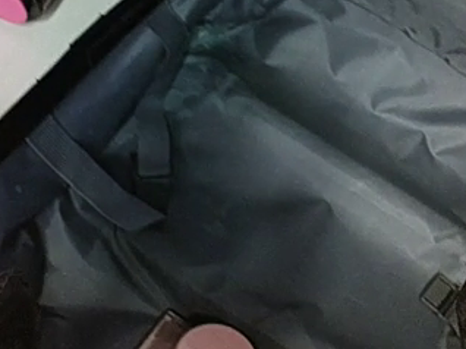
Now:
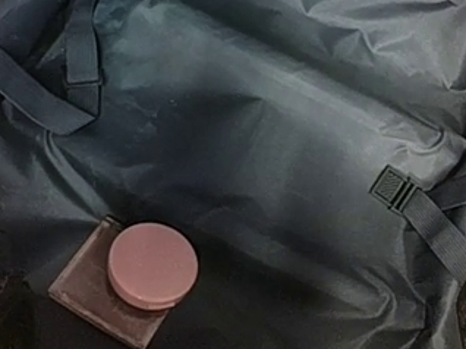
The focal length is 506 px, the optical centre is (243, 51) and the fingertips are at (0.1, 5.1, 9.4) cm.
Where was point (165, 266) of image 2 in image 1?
out of view
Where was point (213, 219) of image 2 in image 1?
[274, 321]
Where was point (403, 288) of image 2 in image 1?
out of view
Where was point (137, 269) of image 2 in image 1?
out of view
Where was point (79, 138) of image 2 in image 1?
[148, 235]
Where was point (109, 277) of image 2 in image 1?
out of view
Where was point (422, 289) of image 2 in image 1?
out of view
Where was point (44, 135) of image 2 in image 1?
[112, 229]
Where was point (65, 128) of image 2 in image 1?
[134, 224]
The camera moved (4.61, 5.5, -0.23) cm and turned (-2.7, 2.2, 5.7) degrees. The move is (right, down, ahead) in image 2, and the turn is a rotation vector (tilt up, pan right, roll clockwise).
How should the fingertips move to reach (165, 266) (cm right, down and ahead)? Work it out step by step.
Same point in image 1: out of view, so can't triangulate
Estimated depth: about 28.4 cm
Right of the camera: about -4.7 cm
Down from the camera: about 13.0 cm
Offset = (right, down, depth) - fingertips = (-4.7, 13.0, 28.4) - (0.1, 5.1, 9.4) = (-4.8, 7.9, 19.0) cm
Between the fingers? no
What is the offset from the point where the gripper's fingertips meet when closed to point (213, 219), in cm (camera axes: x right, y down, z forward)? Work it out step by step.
Same point in image 1: (274, 321)
Lens distortion: too large to triangulate
Estimated depth: about 31.4 cm
Right of the camera: about -2.0 cm
Down from the camera: about 10.8 cm
Offset = (right, down, depth) - fingertips = (-2.0, 10.8, 31.4) - (0.1, 5.1, 9.4) = (-2.1, 5.7, 22.0) cm
Between the fingers? no
